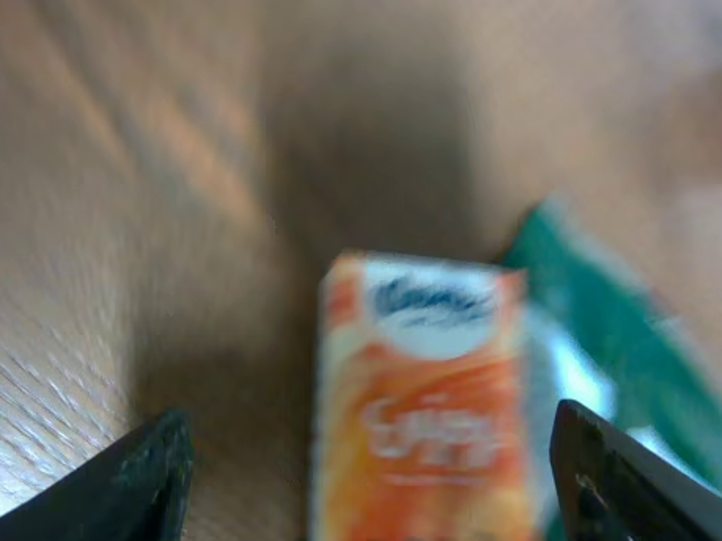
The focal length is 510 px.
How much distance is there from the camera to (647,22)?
0.230 m

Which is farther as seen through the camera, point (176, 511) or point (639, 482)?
point (176, 511)

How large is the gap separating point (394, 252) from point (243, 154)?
53 millimetres

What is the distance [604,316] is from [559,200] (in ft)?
0.150

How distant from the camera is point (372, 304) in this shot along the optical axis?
4.73 inches

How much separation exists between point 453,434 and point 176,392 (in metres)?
0.068

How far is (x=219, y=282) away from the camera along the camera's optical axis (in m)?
0.136

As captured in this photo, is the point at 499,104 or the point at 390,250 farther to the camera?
the point at 499,104

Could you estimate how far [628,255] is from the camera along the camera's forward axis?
201 mm

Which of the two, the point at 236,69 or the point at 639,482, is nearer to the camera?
the point at 639,482

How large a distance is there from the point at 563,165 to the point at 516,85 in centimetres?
3.5

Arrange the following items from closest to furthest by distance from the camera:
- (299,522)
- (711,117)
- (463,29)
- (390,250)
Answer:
1. (299,522)
2. (390,250)
3. (463,29)
4. (711,117)

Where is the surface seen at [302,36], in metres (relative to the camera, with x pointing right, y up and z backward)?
(-0.018, 0.073, -0.157)

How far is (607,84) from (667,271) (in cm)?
8.2

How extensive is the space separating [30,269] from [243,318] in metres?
0.051

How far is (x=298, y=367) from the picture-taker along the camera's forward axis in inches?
5.55

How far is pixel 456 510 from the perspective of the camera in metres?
0.113

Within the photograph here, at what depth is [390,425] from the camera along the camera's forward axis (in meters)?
0.113

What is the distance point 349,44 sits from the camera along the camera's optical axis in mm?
164

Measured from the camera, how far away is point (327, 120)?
0.156 metres

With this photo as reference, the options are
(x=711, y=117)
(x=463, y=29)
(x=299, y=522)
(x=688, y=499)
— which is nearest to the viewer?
(x=688, y=499)

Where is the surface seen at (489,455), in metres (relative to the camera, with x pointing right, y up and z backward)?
(0.030, -0.043, -0.119)

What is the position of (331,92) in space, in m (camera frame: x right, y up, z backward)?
(-0.009, 0.056, -0.158)
